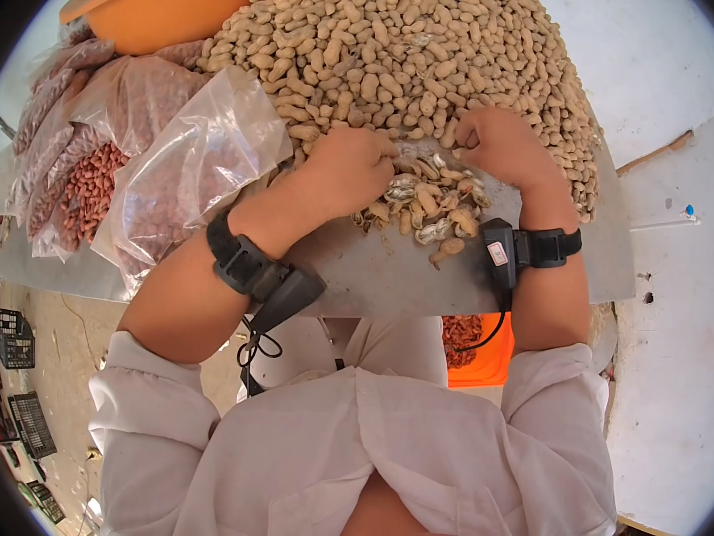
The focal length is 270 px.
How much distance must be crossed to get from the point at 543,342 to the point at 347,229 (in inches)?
9.39

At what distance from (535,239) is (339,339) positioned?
866 mm

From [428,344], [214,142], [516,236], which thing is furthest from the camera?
[428,344]

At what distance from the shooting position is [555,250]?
203 mm

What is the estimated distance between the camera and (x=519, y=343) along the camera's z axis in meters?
0.266

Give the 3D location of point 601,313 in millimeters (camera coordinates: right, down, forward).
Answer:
(1581, 301, 1224)

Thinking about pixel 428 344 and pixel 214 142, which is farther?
pixel 428 344

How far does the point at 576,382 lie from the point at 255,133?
0.411 meters

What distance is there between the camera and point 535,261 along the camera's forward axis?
21.9 centimetres

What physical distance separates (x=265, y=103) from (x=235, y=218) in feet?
0.455

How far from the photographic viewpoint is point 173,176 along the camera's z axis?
0.189 meters

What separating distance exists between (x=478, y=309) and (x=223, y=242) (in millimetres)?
258

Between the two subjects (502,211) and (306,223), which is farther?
(502,211)

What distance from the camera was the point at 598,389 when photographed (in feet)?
0.542

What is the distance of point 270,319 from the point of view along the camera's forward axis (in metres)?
0.222

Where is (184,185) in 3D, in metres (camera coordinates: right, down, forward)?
(-0.153, -0.071, 0.198)

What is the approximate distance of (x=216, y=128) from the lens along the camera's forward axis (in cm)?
16.5

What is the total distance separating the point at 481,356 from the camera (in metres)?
0.989

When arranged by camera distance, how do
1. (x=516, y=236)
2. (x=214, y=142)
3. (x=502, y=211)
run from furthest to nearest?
1. (x=502, y=211)
2. (x=516, y=236)
3. (x=214, y=142)

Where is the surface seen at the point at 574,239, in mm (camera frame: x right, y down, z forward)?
(208, -28, 200)

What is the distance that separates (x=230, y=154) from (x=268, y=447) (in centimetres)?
22.5

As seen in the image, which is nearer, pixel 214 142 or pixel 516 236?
pixel 214 142

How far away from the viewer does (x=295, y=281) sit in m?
0.213
